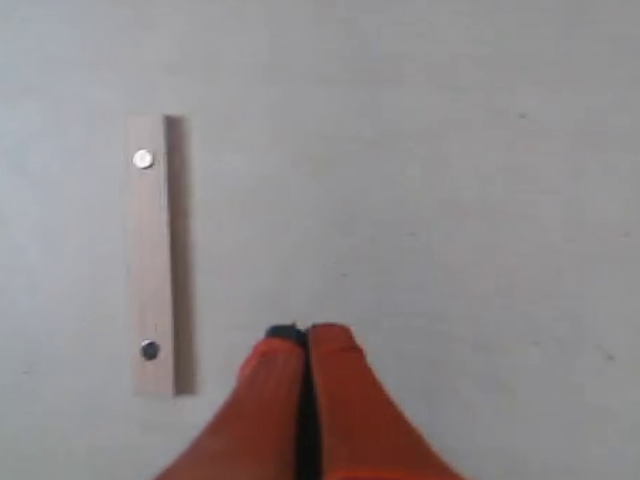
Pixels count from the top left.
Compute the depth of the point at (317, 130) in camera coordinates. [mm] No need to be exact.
266 mm
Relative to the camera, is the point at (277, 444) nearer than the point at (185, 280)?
yes
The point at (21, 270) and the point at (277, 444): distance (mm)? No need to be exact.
243 mm
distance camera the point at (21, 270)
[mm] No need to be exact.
292 mm
